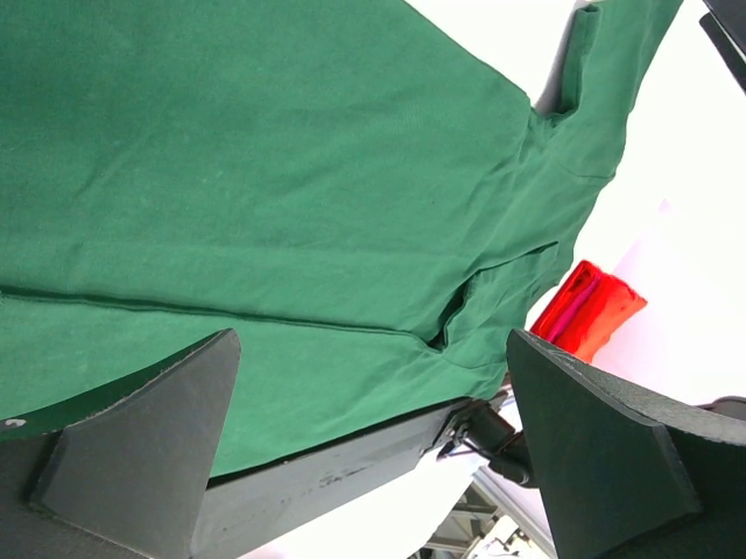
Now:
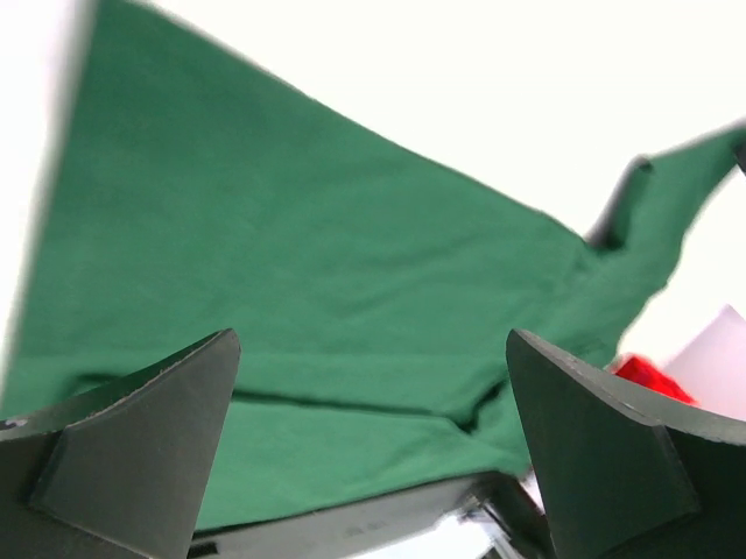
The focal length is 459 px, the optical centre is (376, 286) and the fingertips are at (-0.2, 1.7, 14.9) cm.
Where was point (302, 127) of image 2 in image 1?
out of view
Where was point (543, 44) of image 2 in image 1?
out of view
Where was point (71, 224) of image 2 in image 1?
out of view
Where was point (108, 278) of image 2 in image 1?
out of view
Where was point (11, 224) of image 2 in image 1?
out of view
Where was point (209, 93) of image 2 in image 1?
out of view
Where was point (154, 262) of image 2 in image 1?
out of view
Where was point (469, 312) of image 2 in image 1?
[421, 197]
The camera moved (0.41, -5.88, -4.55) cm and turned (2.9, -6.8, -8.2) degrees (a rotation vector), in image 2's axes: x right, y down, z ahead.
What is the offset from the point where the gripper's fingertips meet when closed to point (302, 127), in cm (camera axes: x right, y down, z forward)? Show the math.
Match in image 1: out of view, so can't triangulate
Depth ≈ 19.6 cm
Right of the camera = (x − centre x) × depth ÷ focal length = (302 − 376) × 19.6 ÷ 459 = -3.2 cm
Down from the camera = (y − centre y) × depth ÷ focal length = (127 − 286) × 19.6 ÷ 459 = -6.8 cm
From the fingertips = (right, down, depth) − fingertips = (-3.2, -6.8, 19.6) − (-0.2, 1.7, 14.9) = (-3.0, -8.5, 4.7) cm
Between the fingers? no
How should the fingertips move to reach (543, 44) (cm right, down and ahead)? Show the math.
Match in image 1: out of view, so can't triangulate
Depth ≈ 23.2 cm
Right of the camera ≈ 8.6 cm
Down from the camera ≈ -12.4 cm
From the fingertips = (right, down, depth) − fingertips = (8.6, -12.4, 23.2) − (-0.2, 1.7, 14.9) = (8.8, -14.1, 8.3) cm
Between the fingers? no
